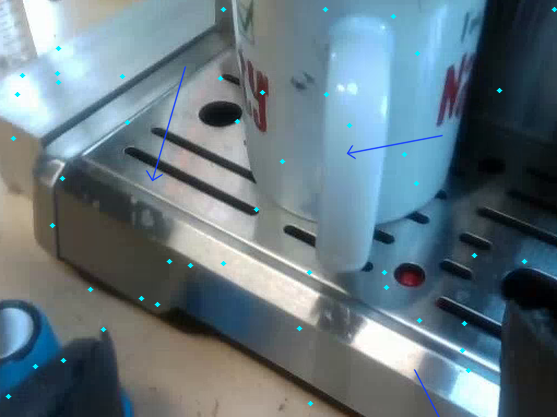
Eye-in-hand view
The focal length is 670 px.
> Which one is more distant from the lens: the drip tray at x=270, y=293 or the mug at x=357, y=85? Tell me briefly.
The drip tray sits farther back.
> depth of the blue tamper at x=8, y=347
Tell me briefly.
About 18.9 cm from the camera.
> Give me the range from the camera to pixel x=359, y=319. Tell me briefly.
Its depth is about 21.2 cm.
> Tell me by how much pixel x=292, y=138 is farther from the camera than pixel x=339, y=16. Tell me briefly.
Around 3.4 cm deeper.
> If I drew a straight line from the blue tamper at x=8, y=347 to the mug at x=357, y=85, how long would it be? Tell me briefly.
It's about 12.0 cm.
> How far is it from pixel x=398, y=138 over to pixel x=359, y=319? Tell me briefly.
I get 5.9 cm.
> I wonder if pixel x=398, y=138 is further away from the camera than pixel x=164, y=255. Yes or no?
no
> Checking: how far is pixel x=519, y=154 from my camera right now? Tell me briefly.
I'd estimate 26.6 cm.
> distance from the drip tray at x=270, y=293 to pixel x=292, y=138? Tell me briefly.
Close to 5.3 cm.
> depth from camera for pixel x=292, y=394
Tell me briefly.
That's 25.6 cm.
